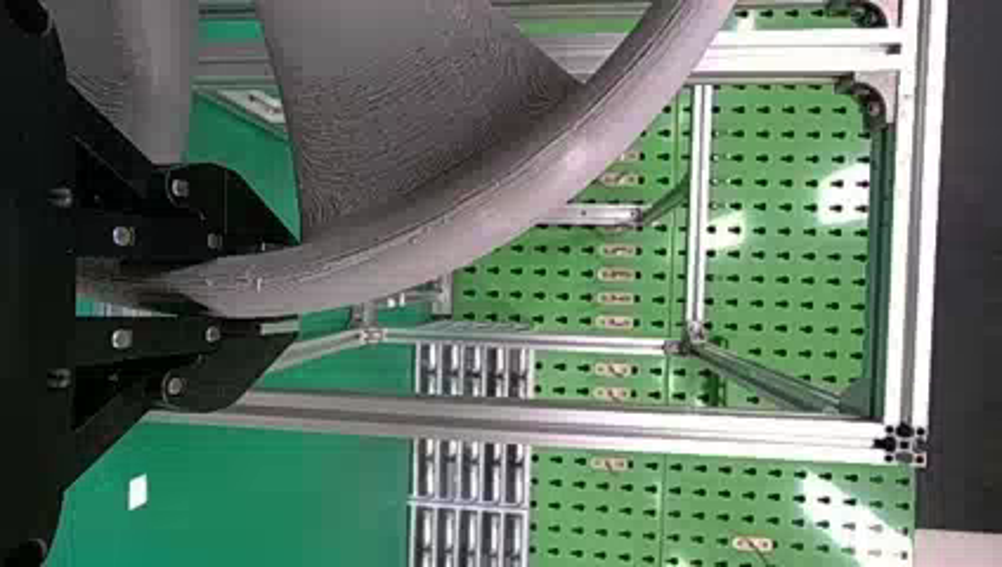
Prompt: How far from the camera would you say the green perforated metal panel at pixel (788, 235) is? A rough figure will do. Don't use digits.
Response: forty-one inches

